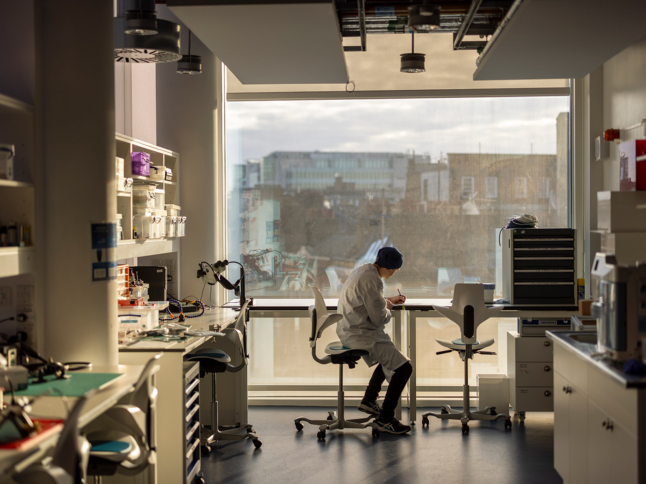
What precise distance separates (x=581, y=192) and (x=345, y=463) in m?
3.26

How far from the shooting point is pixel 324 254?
548 cm

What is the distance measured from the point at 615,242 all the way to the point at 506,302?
1.35 metres

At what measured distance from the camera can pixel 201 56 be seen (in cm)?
503

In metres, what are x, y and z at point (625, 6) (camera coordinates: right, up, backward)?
(1.59, 1.24, -2.98)

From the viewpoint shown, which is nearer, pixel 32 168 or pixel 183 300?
pixel 32 168

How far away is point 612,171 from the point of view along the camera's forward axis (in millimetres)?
4803

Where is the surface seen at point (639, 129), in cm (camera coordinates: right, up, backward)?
(240, 85, -428)

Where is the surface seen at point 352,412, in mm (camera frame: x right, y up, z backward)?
(256, -1505, -4990)

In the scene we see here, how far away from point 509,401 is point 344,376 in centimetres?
151

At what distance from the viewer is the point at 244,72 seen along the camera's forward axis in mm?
4209

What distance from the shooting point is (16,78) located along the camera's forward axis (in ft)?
9.57

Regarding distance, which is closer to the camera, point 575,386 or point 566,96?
point 575,386

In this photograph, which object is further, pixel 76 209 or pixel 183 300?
pixel 183 300

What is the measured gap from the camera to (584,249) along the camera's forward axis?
5163mm

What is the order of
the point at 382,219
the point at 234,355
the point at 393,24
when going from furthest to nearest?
1. the point at 382,219
2. the point at 234,355
3. the point at 393,24

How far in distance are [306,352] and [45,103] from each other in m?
3.33

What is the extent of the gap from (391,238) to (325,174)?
888 millimetres

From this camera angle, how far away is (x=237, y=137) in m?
5.50

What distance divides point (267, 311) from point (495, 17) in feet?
9.47

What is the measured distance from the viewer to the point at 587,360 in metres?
2.76

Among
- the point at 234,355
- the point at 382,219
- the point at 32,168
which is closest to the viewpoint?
the point at 32,168

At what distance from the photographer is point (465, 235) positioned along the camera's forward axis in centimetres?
540
